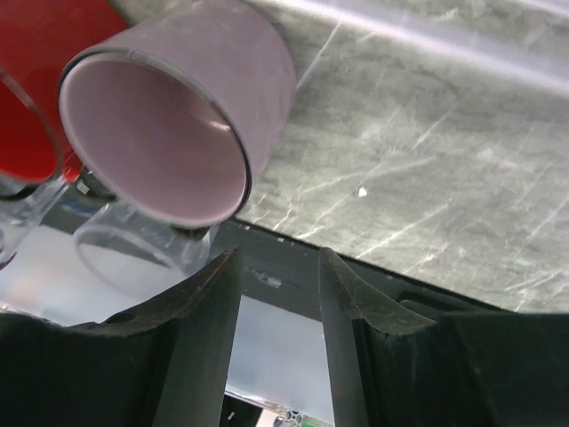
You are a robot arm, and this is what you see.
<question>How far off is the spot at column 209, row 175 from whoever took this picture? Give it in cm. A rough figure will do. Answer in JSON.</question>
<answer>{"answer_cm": 19}</answer>
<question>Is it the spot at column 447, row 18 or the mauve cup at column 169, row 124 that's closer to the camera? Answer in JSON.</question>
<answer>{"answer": "spot at column 447, row 18"}</answer>
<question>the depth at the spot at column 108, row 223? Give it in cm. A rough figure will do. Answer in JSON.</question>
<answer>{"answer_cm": 20}</answer>
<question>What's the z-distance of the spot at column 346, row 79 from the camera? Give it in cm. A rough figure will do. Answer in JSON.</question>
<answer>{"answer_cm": 19}</answer>
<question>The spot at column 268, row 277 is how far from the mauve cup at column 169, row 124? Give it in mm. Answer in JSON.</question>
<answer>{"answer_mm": 196}</answer>
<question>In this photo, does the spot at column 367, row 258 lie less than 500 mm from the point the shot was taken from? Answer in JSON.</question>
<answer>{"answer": true}</answer>
